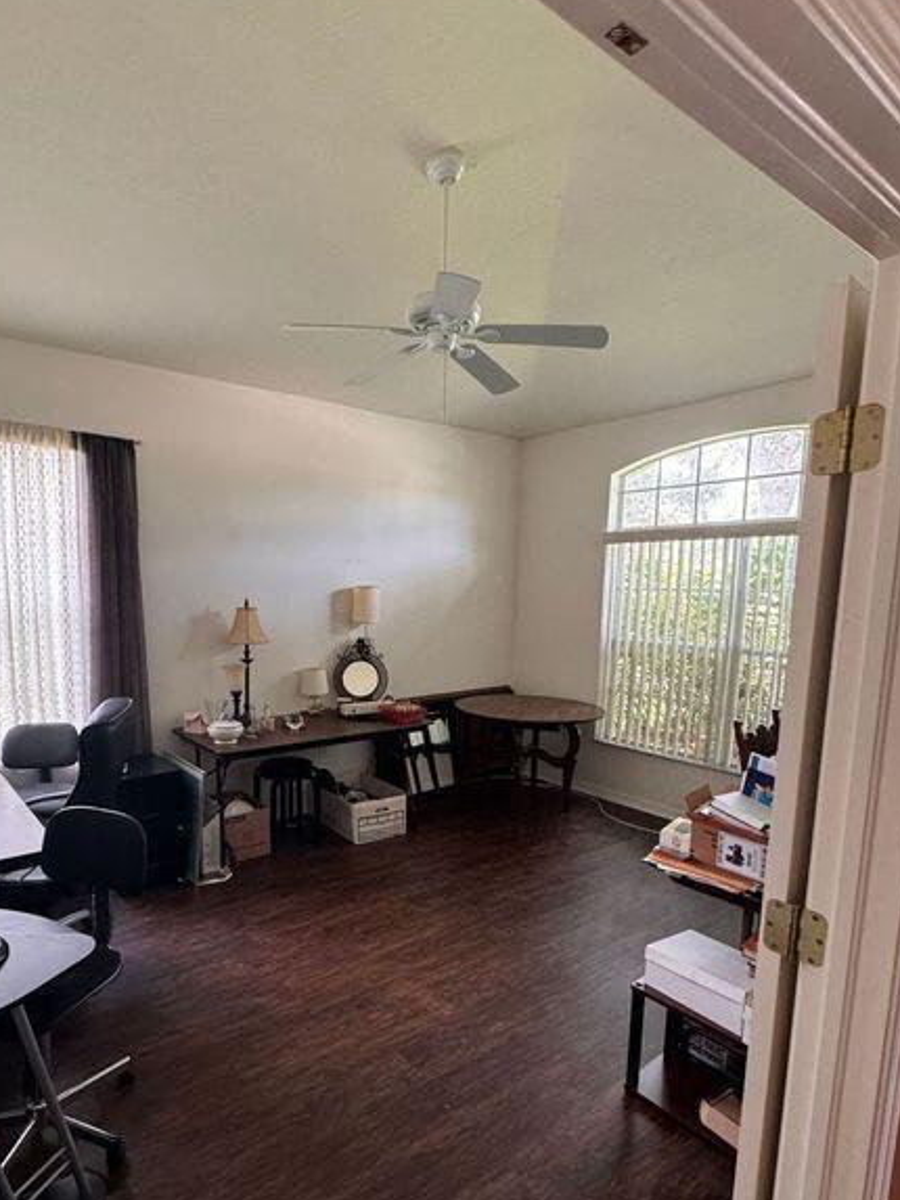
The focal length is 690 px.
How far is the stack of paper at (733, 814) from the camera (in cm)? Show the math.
Edge pixels: (712, 797), (770, 825)
Actual span ≈ 17.9 cm
Apparent span = sqrt((770 - 712)^2 + (825 - 797)^2) = 64 px
Distance from the camera = focal length * actual span / apparent span = 690 * 17.9 / 64 = 193.0 cm
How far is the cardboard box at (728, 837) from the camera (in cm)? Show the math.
Edge pixels: (733, 789), (733, 876)
Actual span ≈ 24.4 cm
Apparent span = 876 - 789 = 87 px
Distance from the camera = focal length * actual span / apparent span = 690 * 24.4 / 87 = 193.5 cm
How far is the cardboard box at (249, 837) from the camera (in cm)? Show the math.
Edge pixels: (244, 801), (244, 863)
Actual span ≈ 36.1 cm
Apparent span = 863 - 801 = 62 px
Distance from the camera = focal length * actual span / apparent span = 690 * 36.1 / 62 = 401.8 cm
